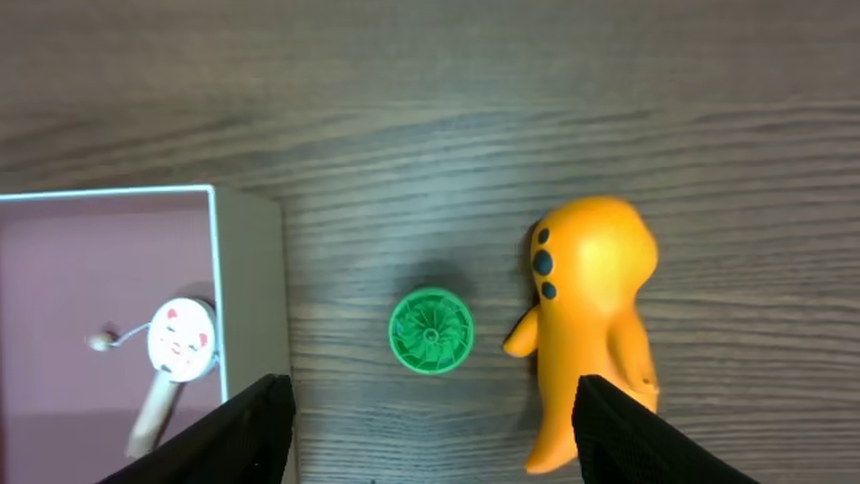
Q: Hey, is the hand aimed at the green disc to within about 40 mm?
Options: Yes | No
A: No
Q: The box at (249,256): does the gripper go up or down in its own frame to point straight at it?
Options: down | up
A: down
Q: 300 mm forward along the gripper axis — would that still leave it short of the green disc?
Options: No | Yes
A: No
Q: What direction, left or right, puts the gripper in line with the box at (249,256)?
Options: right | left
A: left
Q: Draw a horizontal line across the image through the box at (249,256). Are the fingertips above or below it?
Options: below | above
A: below
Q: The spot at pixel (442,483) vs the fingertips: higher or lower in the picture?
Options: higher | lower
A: lower
